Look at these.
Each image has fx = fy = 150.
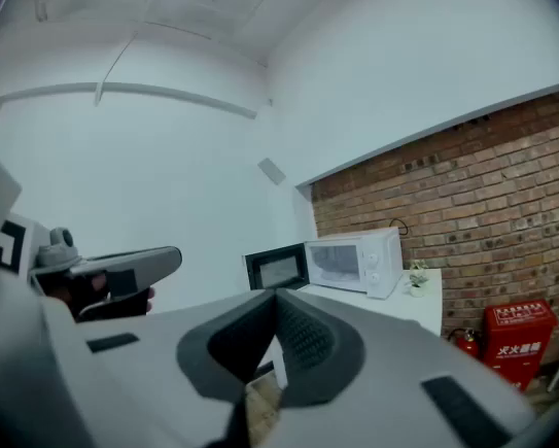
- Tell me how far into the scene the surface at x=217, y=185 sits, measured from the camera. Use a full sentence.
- Relative to the camera, the surface at x=217, y=185 sits at a depth of 97.6 cm.
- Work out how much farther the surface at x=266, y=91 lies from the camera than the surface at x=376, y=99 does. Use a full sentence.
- The surface at x=266, y=91 is farther from the camera than the surface at x=376, y=99 by 69.9 cm.
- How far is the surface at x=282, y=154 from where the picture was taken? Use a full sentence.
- The picture puts the surface at x=282, y=154 at a depth of 119.1 cm.
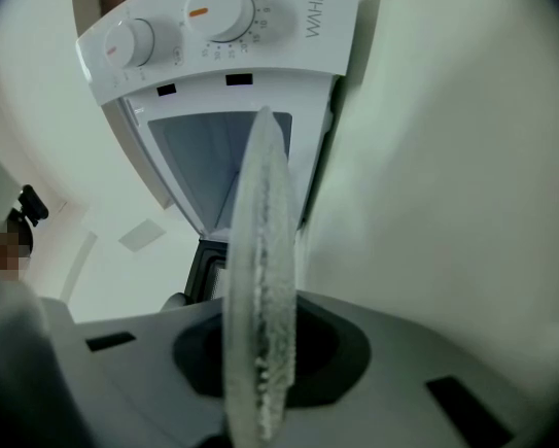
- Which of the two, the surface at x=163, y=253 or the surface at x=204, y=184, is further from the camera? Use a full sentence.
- Of the surface at x=163, y=253 and the surface at x=204, y=184, the one with the larger depth is the surface at x=163, y=253.
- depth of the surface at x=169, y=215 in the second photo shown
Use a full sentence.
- The surface at x=169, y=215 in the second photo shown sits 71.0 cm from the camera.
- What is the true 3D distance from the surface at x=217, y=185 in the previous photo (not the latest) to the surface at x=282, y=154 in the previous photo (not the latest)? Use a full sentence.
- The vector from the surface at x=217, y=185 in the previous photo (not the latest) to the surface at x=282, y=154 in the previous photo (not the latest) has a length of 57.9 cm.
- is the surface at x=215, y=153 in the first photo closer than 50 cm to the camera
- No.
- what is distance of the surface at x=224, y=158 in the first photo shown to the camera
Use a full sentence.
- Looking through the camera, the surface at x=224, y=158 in the first photo shown is about 102.9 cm away.
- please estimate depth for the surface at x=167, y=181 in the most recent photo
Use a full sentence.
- The depth of the surface at x=167, y=181 in the most recent photo is 22.4 cm.
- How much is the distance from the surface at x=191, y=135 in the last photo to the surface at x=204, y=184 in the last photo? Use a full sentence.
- The distance separating the surface at x=191, y=135 in the last photo and the surface at x=204, y=184 in the last photo is roughly 10.7 cm.
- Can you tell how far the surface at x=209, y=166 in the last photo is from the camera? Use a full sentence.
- The distance from the camera to the surface at x=209, y=166 in the last photo is 31.7 cm.
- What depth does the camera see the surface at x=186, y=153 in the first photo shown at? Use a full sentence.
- From where the picture was taken, the surface at x=186, y=153 in the first photo shown is about 86.1 cm away.
